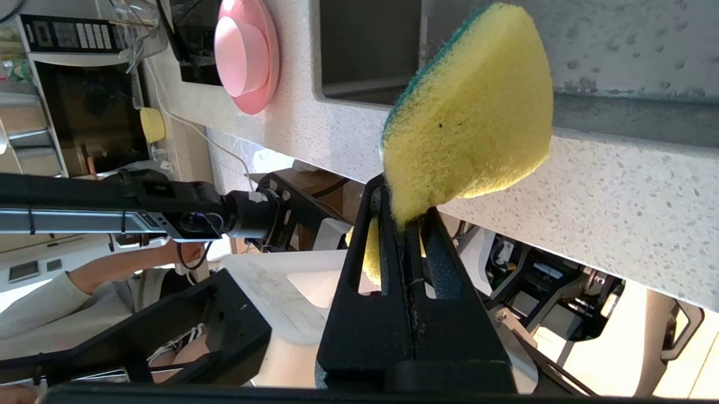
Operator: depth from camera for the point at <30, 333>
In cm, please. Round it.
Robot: 114 centimetres
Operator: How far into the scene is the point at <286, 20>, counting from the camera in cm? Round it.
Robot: 53 centimetres
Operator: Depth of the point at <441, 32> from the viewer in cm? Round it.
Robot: 59 centimetres
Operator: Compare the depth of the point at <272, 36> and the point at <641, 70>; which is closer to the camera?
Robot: The point at <641, 70>
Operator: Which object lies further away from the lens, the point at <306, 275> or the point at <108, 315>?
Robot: The point at <108, 315>
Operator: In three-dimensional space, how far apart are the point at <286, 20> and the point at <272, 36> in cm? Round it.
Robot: 3 centimetres
